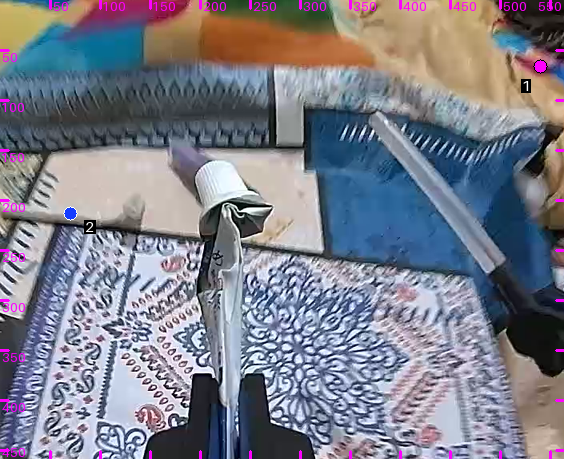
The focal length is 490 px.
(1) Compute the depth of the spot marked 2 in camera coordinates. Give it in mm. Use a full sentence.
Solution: The camera sees the spot marked 2 at a depth of 316 mm.
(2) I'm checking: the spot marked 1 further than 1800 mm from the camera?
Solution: no
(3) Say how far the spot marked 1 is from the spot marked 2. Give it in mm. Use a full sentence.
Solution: The actual distance between the spot marked 1 and the spot marked 2 is close to 817 mm.
